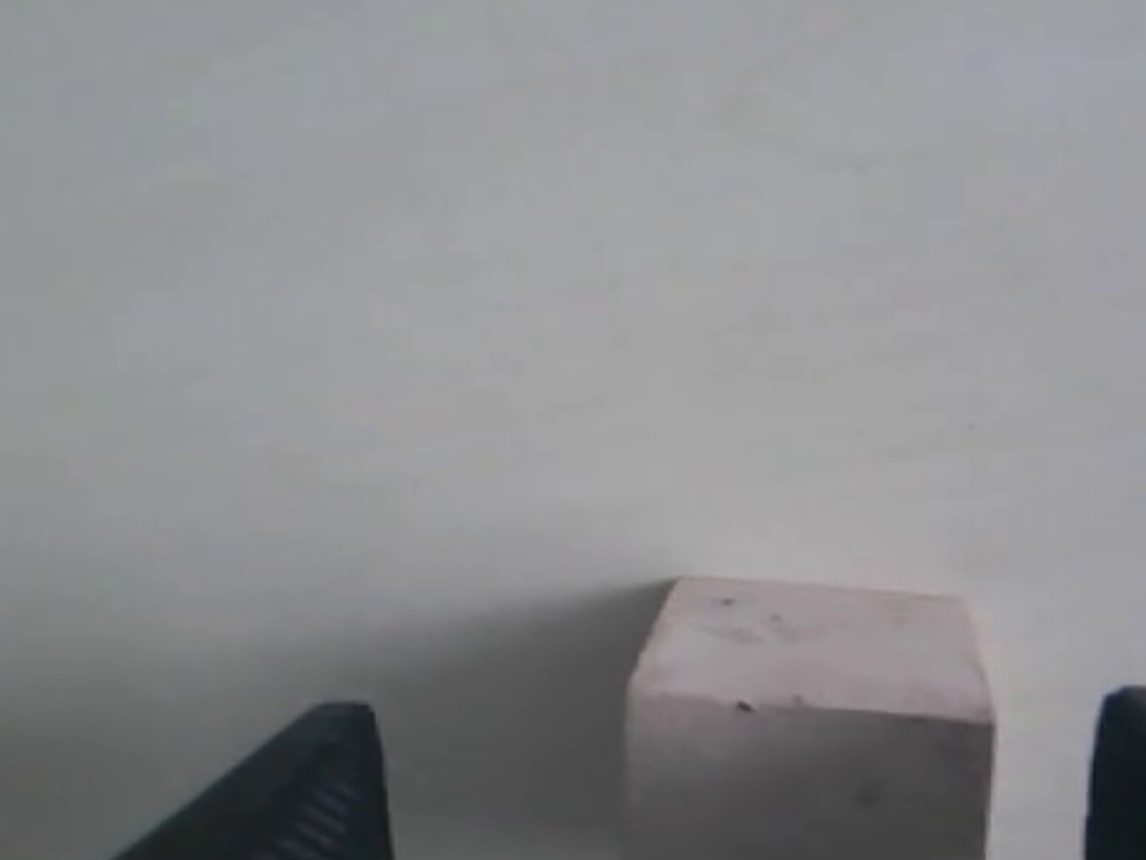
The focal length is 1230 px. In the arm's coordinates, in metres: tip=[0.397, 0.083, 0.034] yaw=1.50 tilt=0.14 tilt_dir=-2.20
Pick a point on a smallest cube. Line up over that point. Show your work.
Smallest cube: pixel (804, 806)
Where the gripper would land: (751, 716)
Offset right in the image ≈ 0.007 m
Offset up in the image ≈ -0.010 m
Image right, in the arm's axes = (cos(yaw), sin(yaw)) = (cos(1.50), sin(1.50)) = (0.071, 0.997)
Image up, in the arm's axes = (-sin(yaw), cos(yaw)) = (-0.997, 0.071)
Move = offset right · image right + offset up · image up = 0.007 · (0.071, 0.997) + (-0.010) · (-0.997, 0.071) = (0.010, 0.006) m
Target = tip + move = (0.397, 0.083) + (0.010, 0.006) = (0.407, 0.089) m
Distance to move = √(0.010² + 0.006²) = 0.012 m
Already lined up (within 0.02 m)? 0.012 < 0.02, so yes
